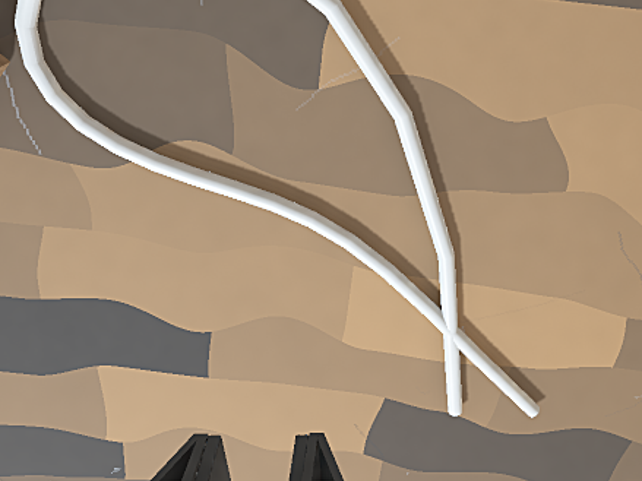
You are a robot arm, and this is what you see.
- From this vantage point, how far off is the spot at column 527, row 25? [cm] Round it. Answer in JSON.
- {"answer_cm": 18}
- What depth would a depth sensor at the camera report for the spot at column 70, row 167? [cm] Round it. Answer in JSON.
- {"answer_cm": 21}
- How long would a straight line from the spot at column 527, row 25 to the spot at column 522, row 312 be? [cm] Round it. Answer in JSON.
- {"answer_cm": 10}
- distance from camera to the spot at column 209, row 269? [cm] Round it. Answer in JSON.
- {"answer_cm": 23}
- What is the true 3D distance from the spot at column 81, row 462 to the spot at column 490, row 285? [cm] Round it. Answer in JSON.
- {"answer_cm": 18}
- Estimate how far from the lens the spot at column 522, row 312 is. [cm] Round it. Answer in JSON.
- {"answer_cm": 22}
